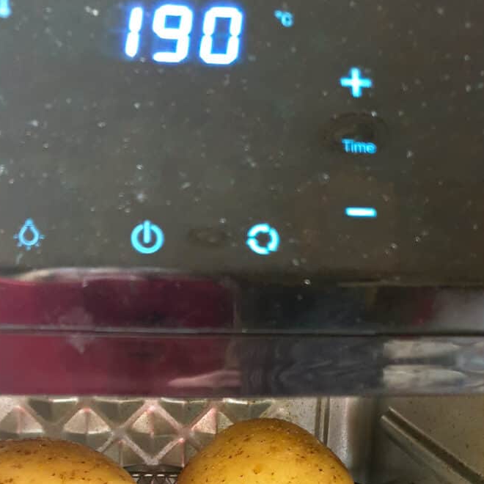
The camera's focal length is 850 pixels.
Q1. Camera distance of the led digit at (173,31)?
A1. 28.9cm

Q2. Determine the length of the led digit at (173,31).
A2. 2.0cm

Q3. please estimate depth for the temperature reading 190 at (185,31)
A3. 29.0cm

Q4. Tell me the distance between the temperature reading 190 at (185,31) and the led digit at (173,31).
A4. 0.4cm

Q5. teleop here, will the led digit at (173,31) fit between the pads at 3cm open?
A5. Yes

Q6. Determine the length of the temperature reading 190 at (185,31).
A6. 3.9cm

